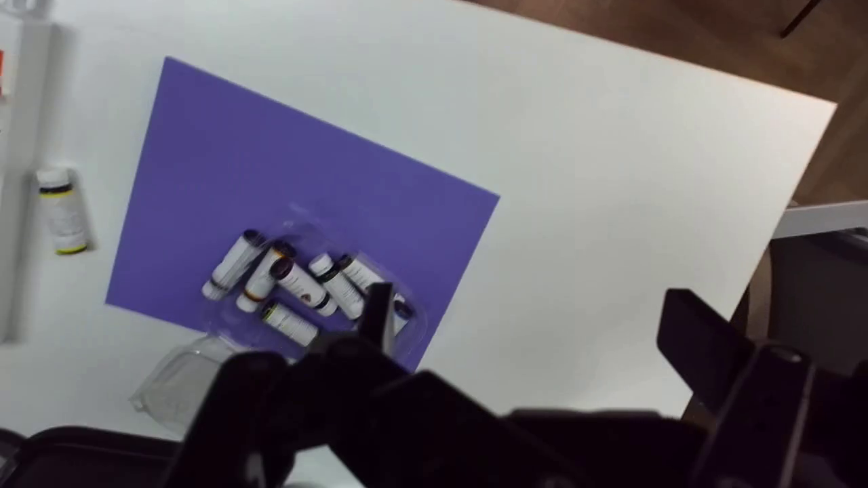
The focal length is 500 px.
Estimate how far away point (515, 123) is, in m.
0.48
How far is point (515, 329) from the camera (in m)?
0.57
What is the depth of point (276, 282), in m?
0.49
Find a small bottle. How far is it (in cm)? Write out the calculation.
Position in the image: (58, 197)
Edge pixels: (51, 169), (75, 253)
Size in pixels = √((75 − 51)² + (253 − 169)²) = 87 px
Actual size ≈ 7.8 cm
Depth = focal length × actual size / size in pixels = 500 × 7.8 / 87 = 44.8 cm
